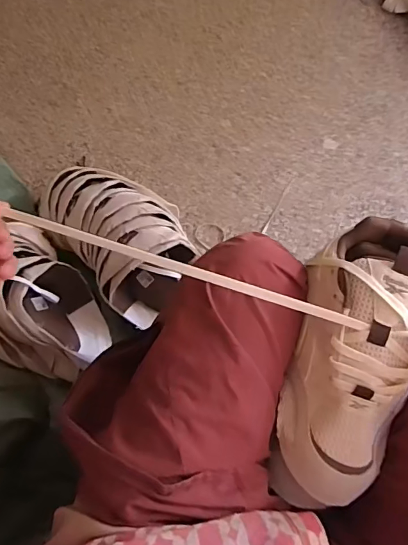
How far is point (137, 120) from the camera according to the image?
3.319 ft

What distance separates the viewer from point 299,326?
0.41 metres

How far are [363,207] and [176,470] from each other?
2.439 ft

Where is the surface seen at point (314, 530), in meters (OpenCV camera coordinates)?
(0.081, 0.186, 0.332)

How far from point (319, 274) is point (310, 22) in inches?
40.81

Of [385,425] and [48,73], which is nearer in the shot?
[385,425]

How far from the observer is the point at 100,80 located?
1056 millimetres

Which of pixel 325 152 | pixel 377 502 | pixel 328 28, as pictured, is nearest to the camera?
pixel 377 502

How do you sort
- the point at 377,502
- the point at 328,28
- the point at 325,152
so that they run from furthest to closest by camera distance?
the point at 328,28 → the point at 325,152 → the point at 377,502

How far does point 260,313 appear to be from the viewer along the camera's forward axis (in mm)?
383

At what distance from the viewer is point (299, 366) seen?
0.40m

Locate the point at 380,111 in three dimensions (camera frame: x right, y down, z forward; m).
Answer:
(0.430, -0.393, 1.007)

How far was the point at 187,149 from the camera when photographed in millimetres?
987

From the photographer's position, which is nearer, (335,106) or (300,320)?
(300,320)

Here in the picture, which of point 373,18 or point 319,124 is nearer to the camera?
point 319,124

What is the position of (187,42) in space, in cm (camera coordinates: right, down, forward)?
(-4.2, -61.2, 110.6)

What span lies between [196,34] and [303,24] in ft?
0.98

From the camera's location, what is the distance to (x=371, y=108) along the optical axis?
1.01 m

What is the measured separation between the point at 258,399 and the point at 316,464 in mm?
68

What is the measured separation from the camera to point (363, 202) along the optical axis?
0.93 metres

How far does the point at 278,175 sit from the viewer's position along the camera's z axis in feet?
3.12

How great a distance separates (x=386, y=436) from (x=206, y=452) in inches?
6.47

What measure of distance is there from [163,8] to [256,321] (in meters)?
1.11
